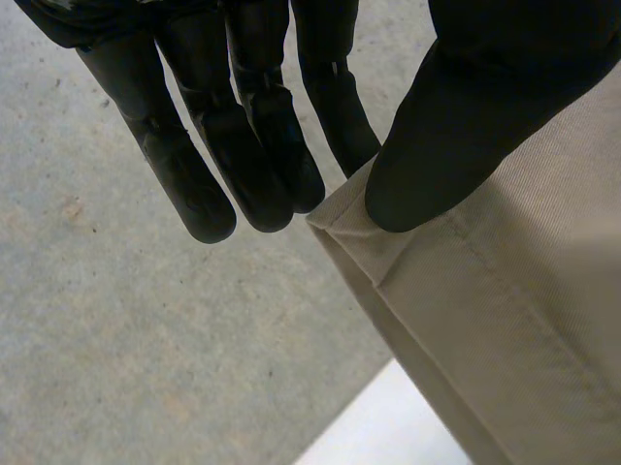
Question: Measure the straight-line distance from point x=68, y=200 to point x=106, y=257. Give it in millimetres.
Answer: 82

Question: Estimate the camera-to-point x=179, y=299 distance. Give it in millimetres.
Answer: 463

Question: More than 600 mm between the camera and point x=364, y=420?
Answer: No.

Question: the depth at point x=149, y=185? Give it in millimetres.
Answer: 469

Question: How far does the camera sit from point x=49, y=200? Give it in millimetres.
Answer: 446

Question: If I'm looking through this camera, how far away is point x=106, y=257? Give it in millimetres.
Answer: 452

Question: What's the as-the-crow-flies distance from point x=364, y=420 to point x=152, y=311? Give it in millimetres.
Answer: 280

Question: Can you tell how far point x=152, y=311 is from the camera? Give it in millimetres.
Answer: 456

